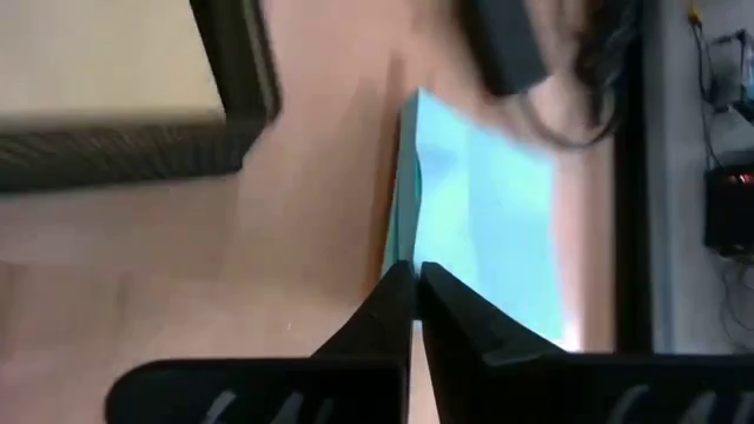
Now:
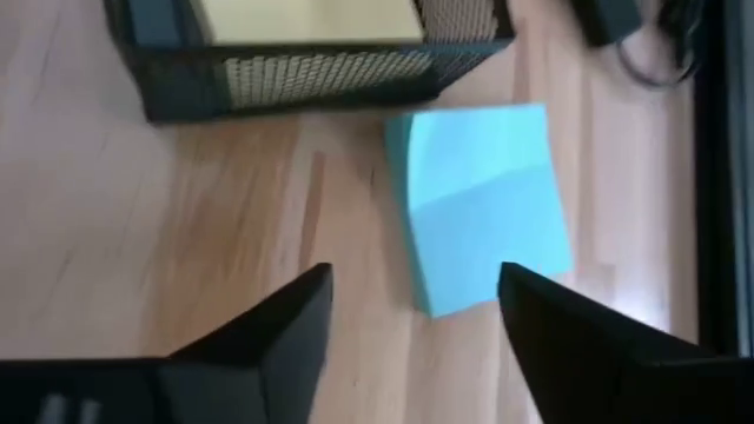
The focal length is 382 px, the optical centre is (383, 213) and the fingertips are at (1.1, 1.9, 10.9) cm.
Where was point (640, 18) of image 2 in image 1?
[546, 67]
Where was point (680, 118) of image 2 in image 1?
[597, 184]
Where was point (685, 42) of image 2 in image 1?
[601, 95]
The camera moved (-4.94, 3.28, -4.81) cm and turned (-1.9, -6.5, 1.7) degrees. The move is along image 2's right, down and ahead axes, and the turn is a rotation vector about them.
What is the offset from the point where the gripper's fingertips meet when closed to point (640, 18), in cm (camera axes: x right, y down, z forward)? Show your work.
In image 1: (546, 67)
Lens distortion: small
Without the rotation = (546, 67) rotated by (1.9, 6.5, -1.7) degrees = (598, 38)
Shift in x = 598 - 640 = -42 px
Pixels from centre = 598 - 383 = 215 px
Depth = (focal length * move right - pixels from centre * move ahead) / shift = (382 * (-4.94) - 215 * (-4.81)) / (-42) = (-1887.08 - (-1034.15)) / (-42) = -852.93 / (-42) = 20.3 cm
Right of the camera ≈ 13.9 cm
Down from the camera ≈ -10.6 cm
Offset = (right, down, depth) - fingertips = (13.9, -10.6, 20.3) - (1.1, 1.9, 10.9) = (12.8, -12.5, 9.4) cm
Between the fingers? no
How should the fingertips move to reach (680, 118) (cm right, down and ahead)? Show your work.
In image 1: (597, 184)
Lens distortion: small
Without the rotation = (597, 184) rotated by (1.9, 6.5, -1.7) degrees = (658, 161)
Shift in y = 161 - 118 = 43 px
Pixels from centre = 161 - 213 = -52 px
Depth = (focal length * move down - pixels from centre * move ahead) / shift = (382 * 3.28 - (-52) * (-4.81)) / 43 = (1252.96 - 250.12) / 43 = 1002.84 / 43 = 23.3 cm
Right of the camera ≈ 18.4 cm
Down from the camera ≈ -5.9 cm
Offset = (right, down, depth) - fingertips = (18.4, -5.9, 23.3) - (1.1, 1.9, 10.9) = (17.3, -7.8, 12.4) cm
Between the fingers? no
